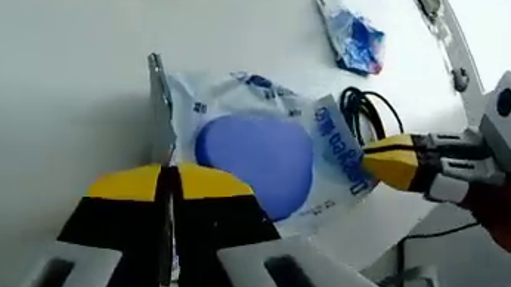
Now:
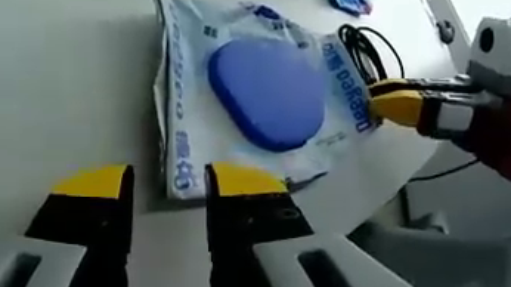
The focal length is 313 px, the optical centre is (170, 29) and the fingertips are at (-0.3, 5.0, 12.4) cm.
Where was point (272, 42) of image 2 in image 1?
[262, 113]
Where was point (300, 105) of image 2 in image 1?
[287, 176]
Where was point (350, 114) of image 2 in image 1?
[343, 177]
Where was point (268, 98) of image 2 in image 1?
[254, 170]
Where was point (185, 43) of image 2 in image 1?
[176, 120]
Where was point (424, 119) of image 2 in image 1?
[415, 186]
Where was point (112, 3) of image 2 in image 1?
[108, 76]
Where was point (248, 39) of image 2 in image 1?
[237, 112]
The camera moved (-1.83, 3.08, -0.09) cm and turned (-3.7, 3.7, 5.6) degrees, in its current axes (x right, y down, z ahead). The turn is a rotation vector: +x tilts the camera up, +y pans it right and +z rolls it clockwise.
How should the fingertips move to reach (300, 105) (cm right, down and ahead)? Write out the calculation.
Same point in image 1: (287, 176)
Lens distortion: too large to triangulate
Depth ~ 19.0 cm
Right of the camera ~ 8.6 cm
Down from the camera ~ 5.1 cm
Offset = (right, down, depth) - fingertips = (8.6, 5.1, 19.0) - (-0.3, 5.0, 12.4) = (8.9, 0.1, 6.6) cm
Between the fingers? no
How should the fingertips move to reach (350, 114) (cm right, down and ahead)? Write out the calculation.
Same point in image 1: (343, 177)
Lens distortion: too large to triangulate
Depth ~ 22.1 cm
Right of the camera ~ 14.9 cm
Down from the camera ~ 7.1 cm
Offset = (right, down, depth) - fingertips = (14.9, 7.1, 22.1) - (-0.3, 5.0, 12.4) = (15.2, 2.1, 9.7) cm
Between the fingers? no
